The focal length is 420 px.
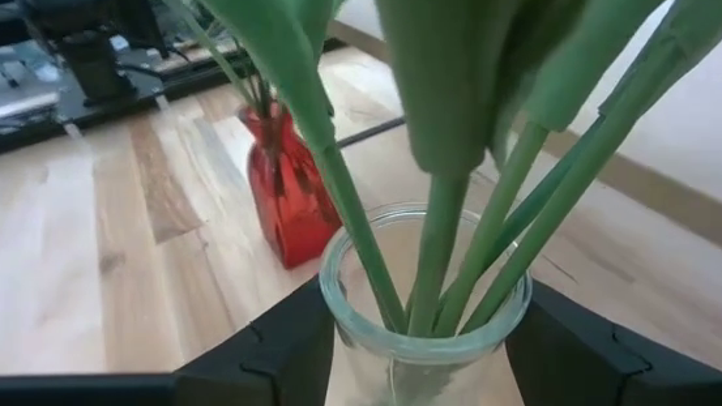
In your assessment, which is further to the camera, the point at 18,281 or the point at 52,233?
the point at 52,233

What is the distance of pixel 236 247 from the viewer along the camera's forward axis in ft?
1.088

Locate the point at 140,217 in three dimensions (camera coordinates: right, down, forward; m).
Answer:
(-0.194, 0.013, 0.379)

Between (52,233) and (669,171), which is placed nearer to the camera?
(669,171)

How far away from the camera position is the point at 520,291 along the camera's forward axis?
0.090 metres

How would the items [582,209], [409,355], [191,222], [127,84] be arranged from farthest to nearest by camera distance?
1. [127,84]
2. [191,222]
3. [582,209]
4. [409,355]

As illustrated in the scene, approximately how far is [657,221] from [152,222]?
15.76 inches

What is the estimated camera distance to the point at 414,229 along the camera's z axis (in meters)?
0.106

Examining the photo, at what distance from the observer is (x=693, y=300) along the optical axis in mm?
242

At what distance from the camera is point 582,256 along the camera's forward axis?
279 mm

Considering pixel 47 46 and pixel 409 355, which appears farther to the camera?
pixel 47 46

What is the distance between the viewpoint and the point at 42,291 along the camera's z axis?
0.321 m

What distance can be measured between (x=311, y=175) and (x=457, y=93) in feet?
0.748

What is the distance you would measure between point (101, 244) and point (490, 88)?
1.238ft

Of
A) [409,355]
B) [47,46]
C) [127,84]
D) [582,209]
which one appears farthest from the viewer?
[127,84]

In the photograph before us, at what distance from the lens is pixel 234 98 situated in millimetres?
553

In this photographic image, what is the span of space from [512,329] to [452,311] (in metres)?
0.013

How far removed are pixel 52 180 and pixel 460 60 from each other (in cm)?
51.2

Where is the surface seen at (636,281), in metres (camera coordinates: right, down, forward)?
(0.173, 0.049, 0.258)

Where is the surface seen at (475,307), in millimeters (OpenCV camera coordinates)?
(25, 23, 91)

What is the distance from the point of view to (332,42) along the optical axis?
0.673m

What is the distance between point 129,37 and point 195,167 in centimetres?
36.7

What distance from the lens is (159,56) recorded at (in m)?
0.648
